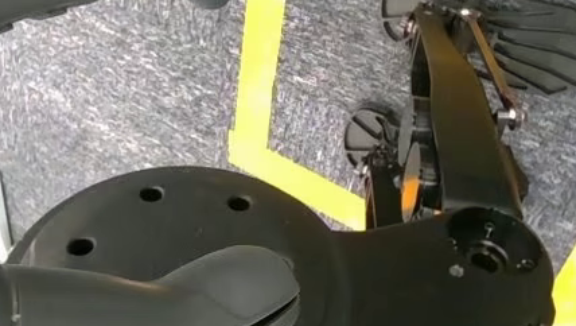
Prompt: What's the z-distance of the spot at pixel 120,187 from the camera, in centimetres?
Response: ~22.4 centimetres.

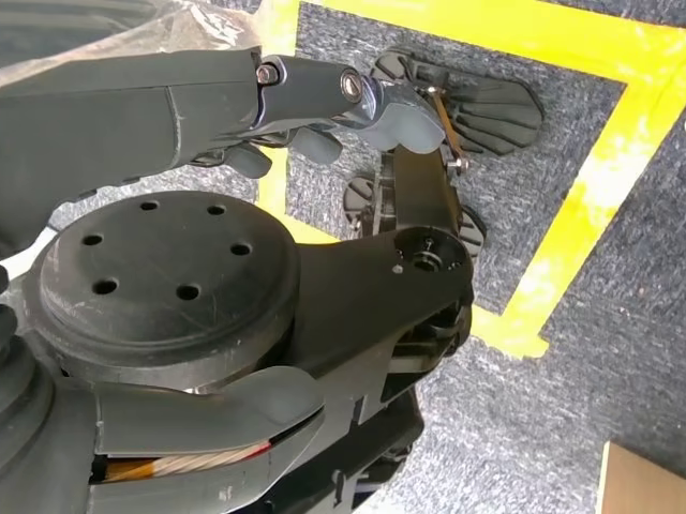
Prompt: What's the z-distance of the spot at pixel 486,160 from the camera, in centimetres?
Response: ~67.0 centimetres.

